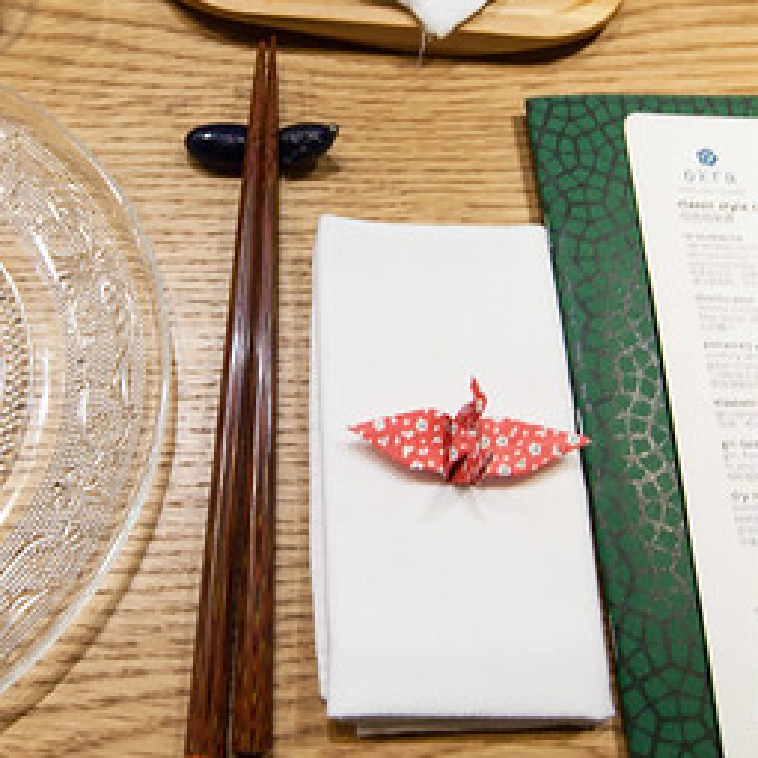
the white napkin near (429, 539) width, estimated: 8.1 cm.
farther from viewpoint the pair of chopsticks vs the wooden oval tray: The wooden oval tray.
